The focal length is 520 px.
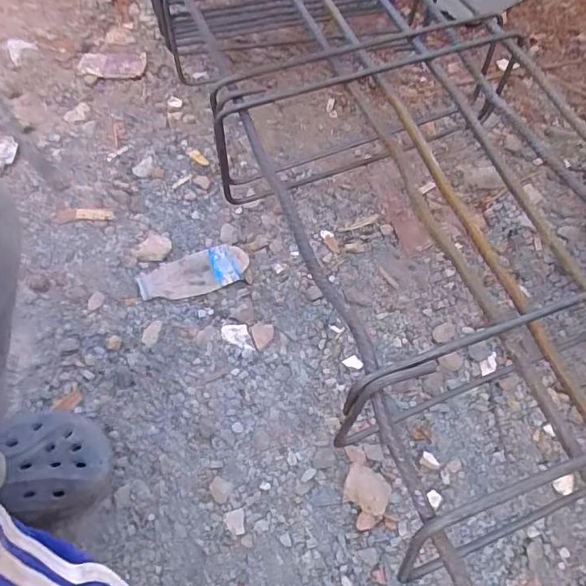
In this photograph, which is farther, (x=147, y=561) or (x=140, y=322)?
(x=140, y=322)

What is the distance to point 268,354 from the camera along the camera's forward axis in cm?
60.6

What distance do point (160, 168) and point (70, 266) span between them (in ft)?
0.633

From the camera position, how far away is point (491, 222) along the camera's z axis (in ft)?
2.306

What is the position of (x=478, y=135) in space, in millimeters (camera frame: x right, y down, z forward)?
(285, -242, 782)

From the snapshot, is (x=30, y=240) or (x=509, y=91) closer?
(x=30, y=240)

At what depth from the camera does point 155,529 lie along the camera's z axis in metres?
0.518

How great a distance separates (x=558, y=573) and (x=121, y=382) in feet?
1.596

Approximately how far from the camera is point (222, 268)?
66.4cm

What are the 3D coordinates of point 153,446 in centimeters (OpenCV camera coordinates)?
(-14.7, 16.3, 55.4)

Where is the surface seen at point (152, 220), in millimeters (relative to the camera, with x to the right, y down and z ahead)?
(-192, -100, 712)

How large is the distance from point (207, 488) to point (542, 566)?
335 mm

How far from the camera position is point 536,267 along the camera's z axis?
0.668 meters

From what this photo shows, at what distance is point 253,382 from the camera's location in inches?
23.22

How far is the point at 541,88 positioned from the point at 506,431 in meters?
0.603

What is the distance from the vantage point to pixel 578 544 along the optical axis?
1.645ft

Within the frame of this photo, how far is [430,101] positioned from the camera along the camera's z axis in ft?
2.764

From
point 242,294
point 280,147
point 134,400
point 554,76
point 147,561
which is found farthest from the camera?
point 554,76

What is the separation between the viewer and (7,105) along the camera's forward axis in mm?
809

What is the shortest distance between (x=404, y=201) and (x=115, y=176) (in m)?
0.416

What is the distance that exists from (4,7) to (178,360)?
74.5 centimetres

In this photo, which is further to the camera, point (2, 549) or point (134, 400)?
point (134, 400)

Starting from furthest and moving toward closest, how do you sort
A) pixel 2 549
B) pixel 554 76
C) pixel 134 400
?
1. pixel 554 76
2. pixel 134 400
3. pixel 2 549
